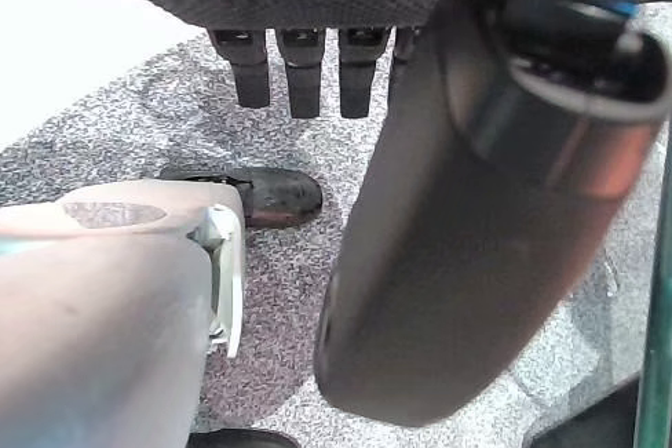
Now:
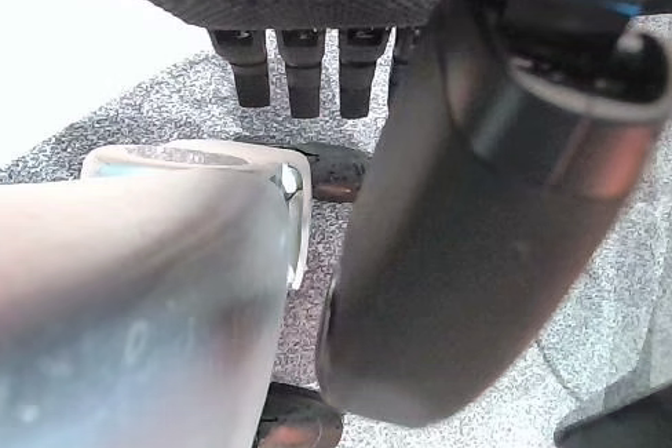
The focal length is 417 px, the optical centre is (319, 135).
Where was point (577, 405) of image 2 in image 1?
[543, 412]
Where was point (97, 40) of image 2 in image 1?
[1, 76]
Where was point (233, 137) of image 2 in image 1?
[162, 169]
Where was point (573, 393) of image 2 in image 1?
[538, 400]
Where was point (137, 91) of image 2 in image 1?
[50, 128]
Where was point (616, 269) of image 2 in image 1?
hidden
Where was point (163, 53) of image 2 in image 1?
[77, 84]
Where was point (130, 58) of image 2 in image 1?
[40, 93]
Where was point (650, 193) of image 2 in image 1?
hidden
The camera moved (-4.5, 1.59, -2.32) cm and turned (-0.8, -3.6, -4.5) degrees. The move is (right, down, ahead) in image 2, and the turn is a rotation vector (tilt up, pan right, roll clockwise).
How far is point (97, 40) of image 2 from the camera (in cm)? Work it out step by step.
Match in image 1: (1, 76)
Lens distortion: small
With the camera's turn undone = (1, 76) rotated by (0.8, 3.6, 4.5) degrees = (45, 50)
Shift in x = 45 - 97 = -52 px
Pixels from centre = 45 - 319 = -274 px
Depth = (focal length * move right - pixels from centre * move ahead) / shift = (417 * (-4.5) - (-274) * (-2.32)) / (-52) = (-1876.5 - 635.68) / (-52) = -2512.18 / (-52) = 48.3 cm
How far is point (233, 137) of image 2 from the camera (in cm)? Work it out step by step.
Match in image 1: (162, 169)
Lens distortion: small
With the camera's turn undone = (162, 169) rotated by (0.8, 3.6, 4.5) degrees = (189, 151)
Shift in x = 189 - 233 = -44 px
Pixels from centre = 189 - 319 = -130 px
Depth = (focal length * move right - pixels from centre * move ahead) / shift = (417 * (-4.5) - (-130) * (-2.32)) / (-44) = (-1876.5 - 301.6) / (-44) = -2178.1 / (-44) = 49.5 cm
